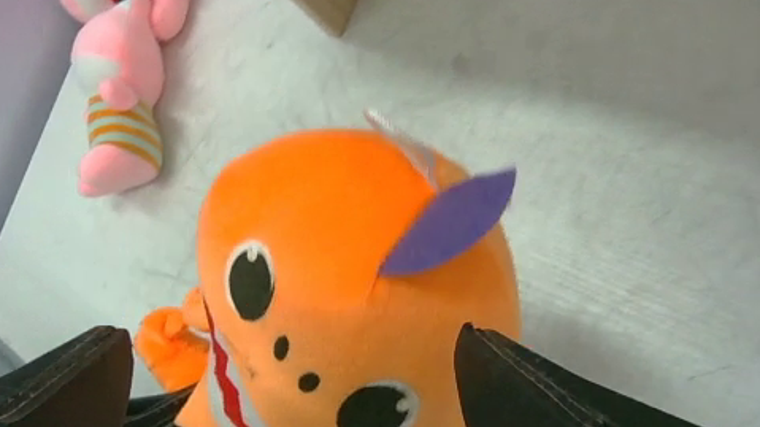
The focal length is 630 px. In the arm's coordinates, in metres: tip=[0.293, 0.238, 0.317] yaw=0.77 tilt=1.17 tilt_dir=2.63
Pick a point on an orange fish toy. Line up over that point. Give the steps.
Orange fish toy: at (351, 246)
Going straight down, the gripper lands at: (322, 337)
Gap right in the image ≈ 0.009 m
Gap up in the image ≈ 0.023 m
Image right, in the arm's axes = (cos(yaw), sin(yaw)) = (cos(0.77), sin(0.77)) = (0.718, 0.696)
Image up, in the arm's axes = (-sin(yaw), cos(yaw)) = (-0.696, 0.718)
Move = gap right × image right + gap up × image up = 0.009 × (0.718, 0.696) + 0.023 × (-0.696, 0.718) = (-0.010, 0.023) m
New position = tip + move = (0.293, 0.238) + (-0.010, 0.023) = (0.283, 0.261) m
Distance to move = √((-0.010)² + 0.023²) = 0.025 m
Lined up before the move (within 0.02 m)? 0.025 ≥ 0.02, so no
